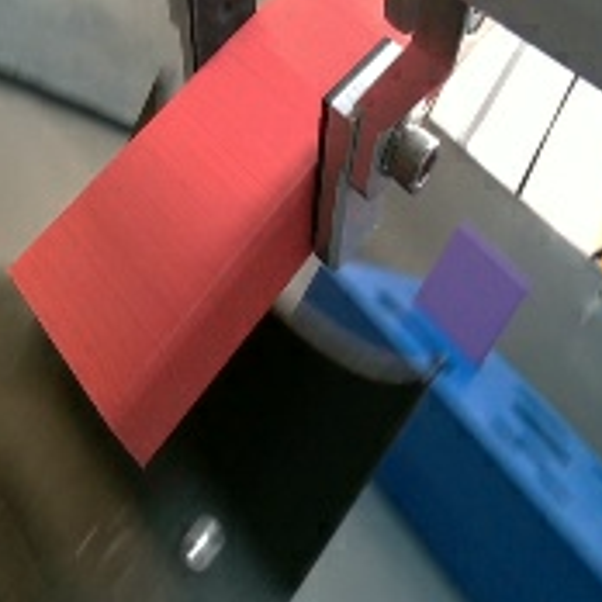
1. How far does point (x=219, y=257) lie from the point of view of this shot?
11.1 cm
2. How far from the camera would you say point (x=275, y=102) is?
12.5 cm
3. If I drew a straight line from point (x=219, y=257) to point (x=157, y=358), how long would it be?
2.0 cm
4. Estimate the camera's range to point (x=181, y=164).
11.9 cm
